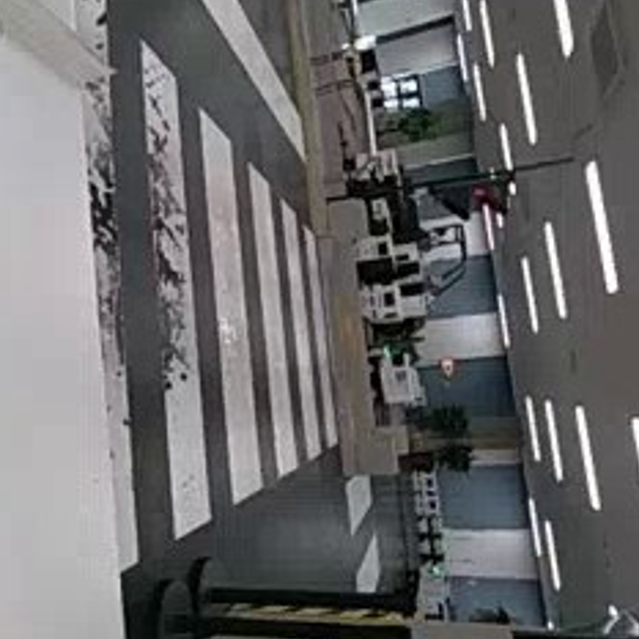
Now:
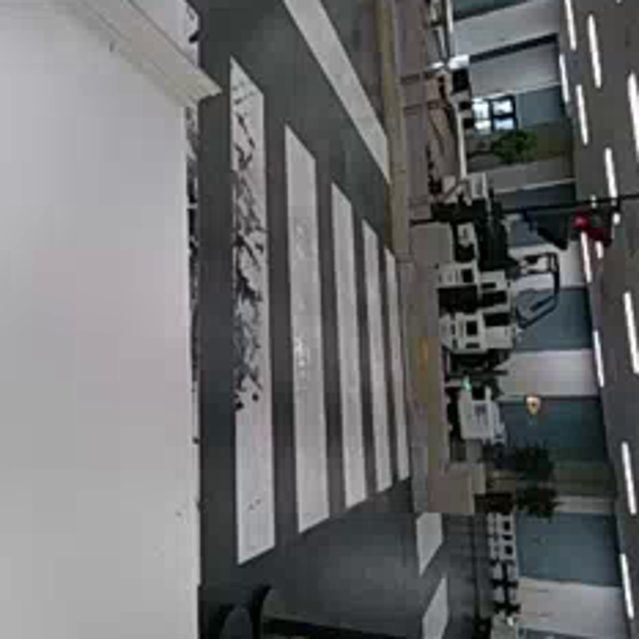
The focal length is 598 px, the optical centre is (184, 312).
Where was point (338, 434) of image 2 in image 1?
[267, 408]
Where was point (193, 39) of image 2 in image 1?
[101, 21]
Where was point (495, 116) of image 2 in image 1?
[402, 95]
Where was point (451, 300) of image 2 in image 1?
[369, 273]
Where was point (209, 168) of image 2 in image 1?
[125, 152]
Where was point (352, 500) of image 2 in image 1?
[284, 470]
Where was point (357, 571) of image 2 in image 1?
[292, 537]
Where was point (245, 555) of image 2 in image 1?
[182, 530]
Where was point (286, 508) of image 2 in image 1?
[220, 482]
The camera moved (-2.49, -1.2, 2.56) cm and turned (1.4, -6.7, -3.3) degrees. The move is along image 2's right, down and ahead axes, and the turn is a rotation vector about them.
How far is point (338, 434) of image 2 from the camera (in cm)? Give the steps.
Match in image 1: (267, 408)
Lens distortion: small
With the camera's turn undone = (267, 408) rotated by (-1.4, 6.7, 3.3) degrees = (334, 432)
Shift in x = 334 - 338 = -4 px, too small to triangulate
Estimated depth: about 383.0 cm
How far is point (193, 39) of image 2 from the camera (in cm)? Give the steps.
Match in image 1: (101, 21)
Lens distortion: small
With the camera's turn undone = (101, 21) rotated by (-1.4, 6.7, 3.3) degrees = (188, 39)
Shift in x = 188 - 193 = -5 px, too small to triangulate
Estimated depth: about 246.0 cm
